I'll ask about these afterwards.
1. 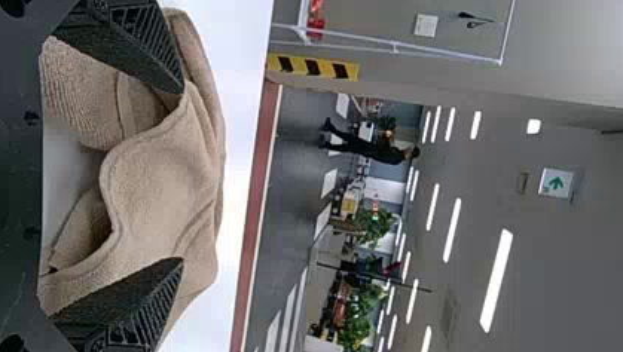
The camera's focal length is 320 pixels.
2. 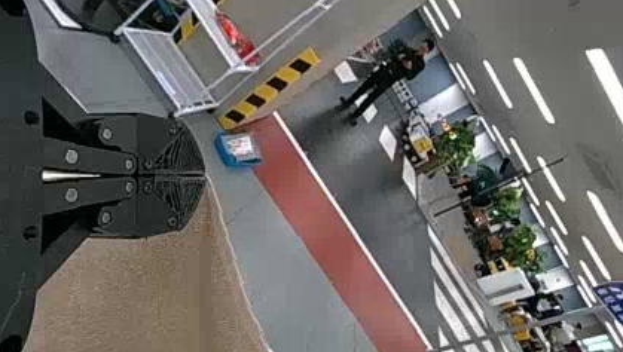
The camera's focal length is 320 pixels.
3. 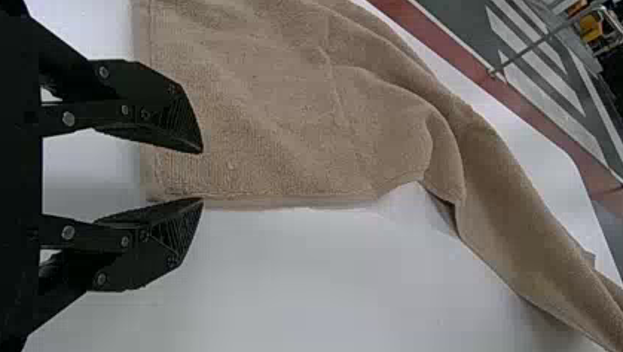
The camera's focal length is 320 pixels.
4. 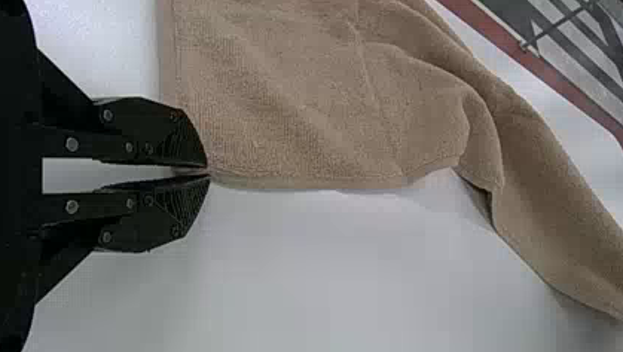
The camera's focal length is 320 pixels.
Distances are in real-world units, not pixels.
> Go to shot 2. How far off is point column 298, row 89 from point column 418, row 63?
approx. 10.3 feet
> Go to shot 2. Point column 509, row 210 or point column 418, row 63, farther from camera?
point column 509, row 210
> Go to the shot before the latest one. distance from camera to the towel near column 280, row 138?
approx. 0.9 feet
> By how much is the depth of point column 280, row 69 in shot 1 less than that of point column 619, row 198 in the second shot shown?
7.1 feet
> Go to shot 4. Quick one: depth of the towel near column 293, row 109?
approx. 0.8 feet
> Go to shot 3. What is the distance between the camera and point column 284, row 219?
approx. 0.8 feet
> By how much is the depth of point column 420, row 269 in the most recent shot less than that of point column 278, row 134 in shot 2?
8.7 feet
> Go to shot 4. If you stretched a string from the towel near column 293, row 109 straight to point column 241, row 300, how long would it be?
approx. 0.4 feet
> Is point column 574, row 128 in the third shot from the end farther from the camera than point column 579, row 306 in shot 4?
yes
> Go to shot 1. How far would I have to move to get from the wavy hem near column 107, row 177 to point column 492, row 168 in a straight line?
approx. 17.5 feet
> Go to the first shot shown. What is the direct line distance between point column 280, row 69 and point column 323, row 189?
approx. 15.7 feet
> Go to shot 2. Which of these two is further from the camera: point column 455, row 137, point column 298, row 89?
point column 455, row 137
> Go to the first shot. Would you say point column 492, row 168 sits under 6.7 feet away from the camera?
no
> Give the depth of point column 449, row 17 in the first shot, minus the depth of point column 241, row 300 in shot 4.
5.7 feet
